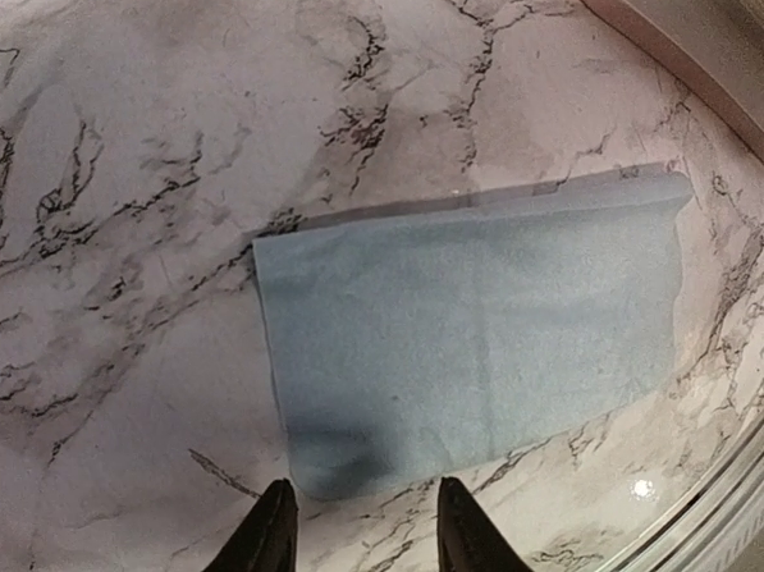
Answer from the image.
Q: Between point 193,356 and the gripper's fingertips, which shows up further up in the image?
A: Point 193,356
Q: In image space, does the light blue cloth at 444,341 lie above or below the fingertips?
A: Above
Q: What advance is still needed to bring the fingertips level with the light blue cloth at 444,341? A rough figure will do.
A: 3 cm
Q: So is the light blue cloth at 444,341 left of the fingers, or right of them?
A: Right
